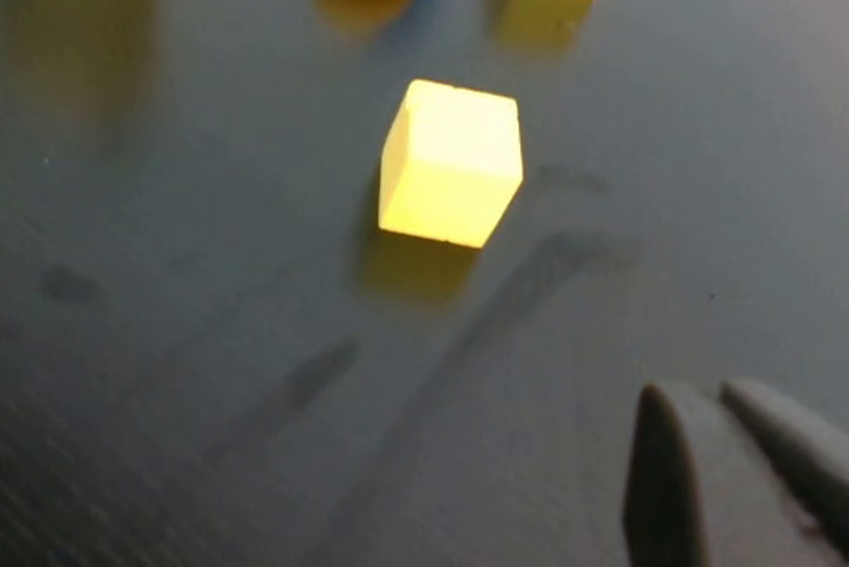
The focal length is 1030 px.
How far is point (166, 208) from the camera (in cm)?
31.0
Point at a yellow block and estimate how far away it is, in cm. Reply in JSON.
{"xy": [451, 156], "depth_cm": 30.8}
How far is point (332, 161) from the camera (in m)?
0.340
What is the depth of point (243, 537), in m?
0.249
